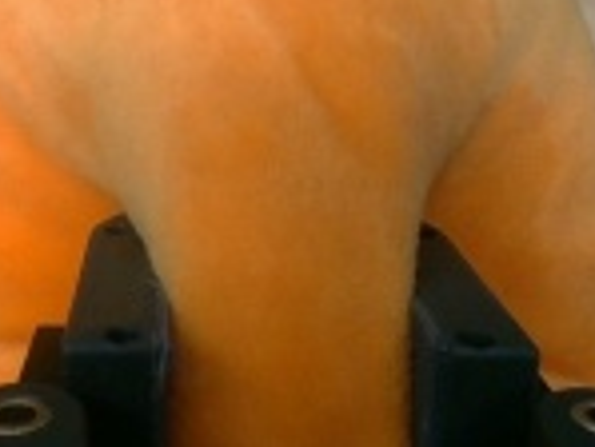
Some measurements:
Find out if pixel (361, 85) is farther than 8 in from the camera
nope
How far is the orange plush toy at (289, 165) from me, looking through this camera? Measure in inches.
3.2
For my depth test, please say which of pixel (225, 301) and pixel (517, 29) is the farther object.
pixel (517, 29)
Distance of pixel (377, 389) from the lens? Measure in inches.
3.2
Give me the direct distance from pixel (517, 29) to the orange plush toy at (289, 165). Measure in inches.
1.6
